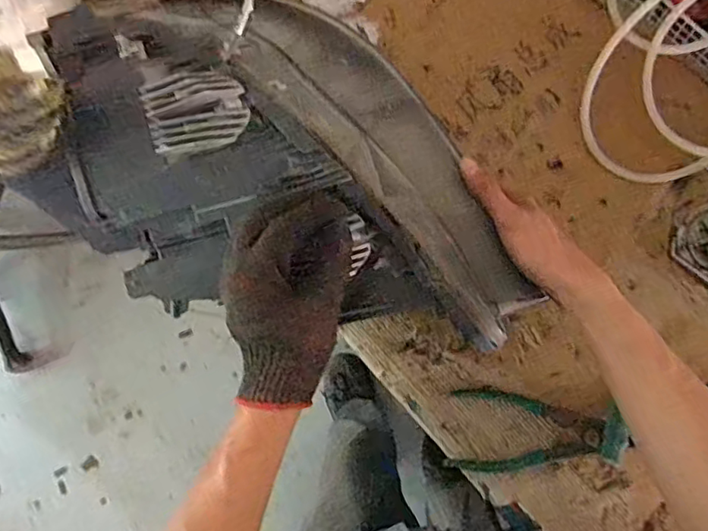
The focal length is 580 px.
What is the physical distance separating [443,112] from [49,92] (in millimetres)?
390

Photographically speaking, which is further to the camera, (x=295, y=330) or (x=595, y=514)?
(x=595, y=514)

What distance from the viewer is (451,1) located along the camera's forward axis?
695 mm

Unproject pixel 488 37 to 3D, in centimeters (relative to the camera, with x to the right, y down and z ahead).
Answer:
(16.4, -27.9, 68.2)

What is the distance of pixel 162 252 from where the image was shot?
52.0 cm

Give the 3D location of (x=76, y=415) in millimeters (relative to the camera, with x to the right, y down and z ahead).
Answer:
(-722, 393, 1660)

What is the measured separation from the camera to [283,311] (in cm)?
42.7

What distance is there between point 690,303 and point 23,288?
1.665 m

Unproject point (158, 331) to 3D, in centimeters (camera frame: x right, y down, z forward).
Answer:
(-51.1, 17.3, 163.9)

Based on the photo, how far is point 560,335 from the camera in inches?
23.82

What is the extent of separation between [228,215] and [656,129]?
1.522ft

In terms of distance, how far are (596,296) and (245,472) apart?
0.294 m

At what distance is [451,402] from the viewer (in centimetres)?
60.5

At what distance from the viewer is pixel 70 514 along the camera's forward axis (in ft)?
5.324

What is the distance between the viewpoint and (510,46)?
67.4 cm

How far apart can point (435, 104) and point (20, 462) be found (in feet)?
5.111

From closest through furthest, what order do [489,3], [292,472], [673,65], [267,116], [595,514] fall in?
[267,116] < [595,514] < [673,65] < [489,3] < [292,472]

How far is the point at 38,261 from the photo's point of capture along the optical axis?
1718 millimetres

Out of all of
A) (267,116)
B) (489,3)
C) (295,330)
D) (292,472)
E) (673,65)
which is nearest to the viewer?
(295,330)

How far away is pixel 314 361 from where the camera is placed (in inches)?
17.11

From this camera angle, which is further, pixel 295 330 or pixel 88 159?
pixel 88 159

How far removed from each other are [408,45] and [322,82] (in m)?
0.222

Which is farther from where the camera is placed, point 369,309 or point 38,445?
point 38,445
